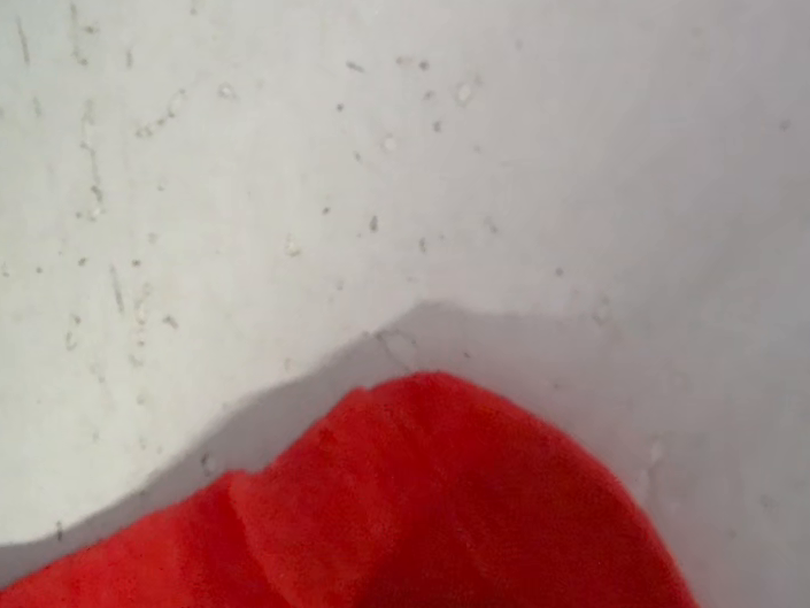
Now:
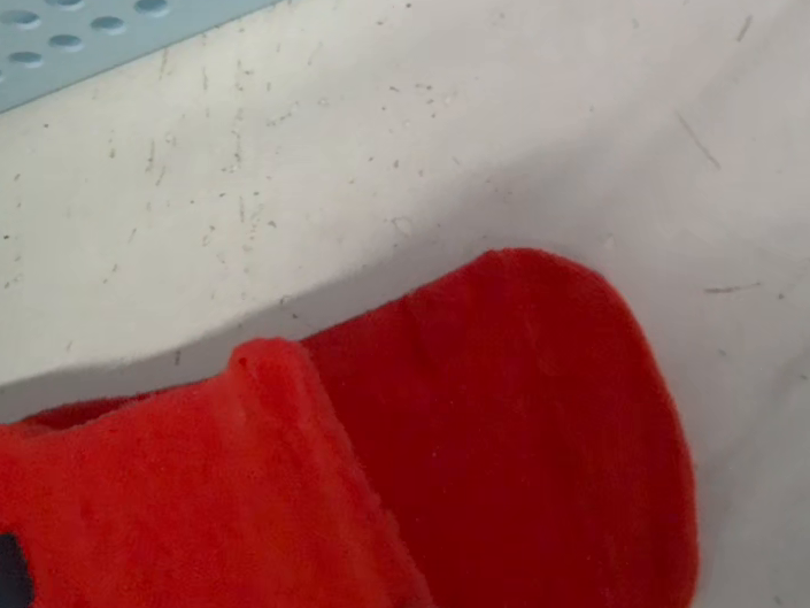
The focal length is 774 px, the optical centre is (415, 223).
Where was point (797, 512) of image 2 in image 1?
out of view
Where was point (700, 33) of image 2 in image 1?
out of view
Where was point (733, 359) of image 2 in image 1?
out of view
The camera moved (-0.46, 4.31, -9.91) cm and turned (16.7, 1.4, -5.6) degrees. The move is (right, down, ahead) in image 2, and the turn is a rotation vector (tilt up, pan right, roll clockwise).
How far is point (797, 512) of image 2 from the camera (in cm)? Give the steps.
In image 1: out of view, so can't triangulate
Depth by eye ≈ 14.7 cm
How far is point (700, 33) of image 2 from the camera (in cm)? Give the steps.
In image 1: out of view, so can't triangulate
Depth by eye ≈ 17.6 cm
